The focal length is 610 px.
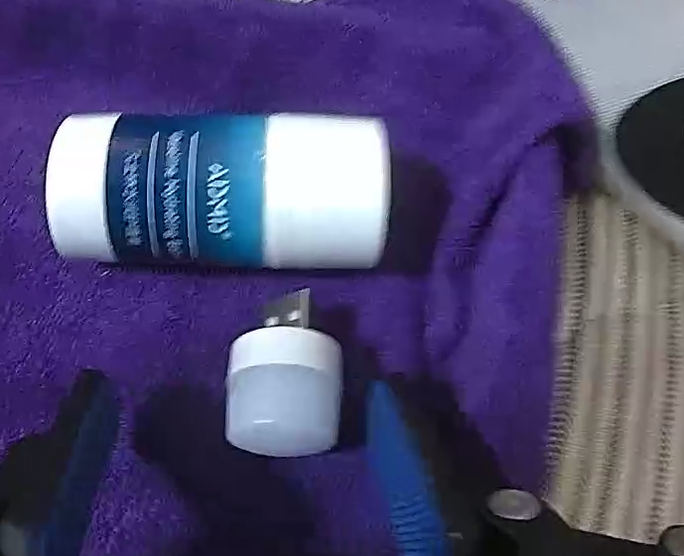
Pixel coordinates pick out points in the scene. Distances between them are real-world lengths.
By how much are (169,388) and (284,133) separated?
6.3 cm

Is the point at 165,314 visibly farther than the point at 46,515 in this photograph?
Yes

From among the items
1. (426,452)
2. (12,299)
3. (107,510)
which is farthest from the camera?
(12,299)

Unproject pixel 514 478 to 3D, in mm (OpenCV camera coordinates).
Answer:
(32, 36, 103)

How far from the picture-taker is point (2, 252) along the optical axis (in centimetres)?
14.7

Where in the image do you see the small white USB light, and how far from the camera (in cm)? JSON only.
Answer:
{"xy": [286, 394], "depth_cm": 11.7}

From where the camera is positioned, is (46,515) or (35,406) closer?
(46,515)

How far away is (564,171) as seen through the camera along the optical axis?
0.144 metres

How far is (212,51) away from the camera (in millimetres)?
162

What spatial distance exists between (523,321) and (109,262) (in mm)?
101

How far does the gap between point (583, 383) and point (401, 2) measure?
11.5 cm

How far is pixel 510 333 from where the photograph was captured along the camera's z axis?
122 mm

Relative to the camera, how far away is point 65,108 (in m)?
0.170

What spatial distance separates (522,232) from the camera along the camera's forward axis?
0.432ft

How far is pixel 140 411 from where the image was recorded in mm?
132

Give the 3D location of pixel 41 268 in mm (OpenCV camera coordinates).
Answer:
(-78, -2, 146)

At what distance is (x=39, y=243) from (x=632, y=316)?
167mm

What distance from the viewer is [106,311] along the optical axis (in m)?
0.143
